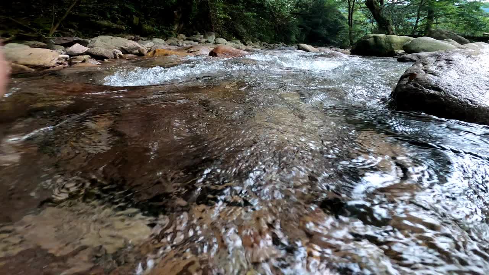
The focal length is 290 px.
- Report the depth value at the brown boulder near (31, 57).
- It's roughly 353.7 cm from the lens.
